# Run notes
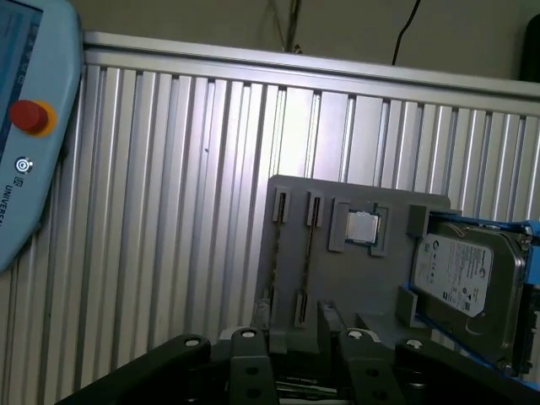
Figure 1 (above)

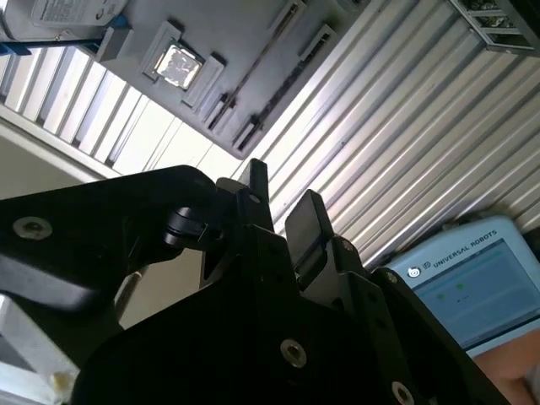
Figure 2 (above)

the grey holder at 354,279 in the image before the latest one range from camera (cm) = 37
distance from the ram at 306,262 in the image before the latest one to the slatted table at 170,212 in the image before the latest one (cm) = 16
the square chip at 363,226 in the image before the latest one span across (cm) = 3
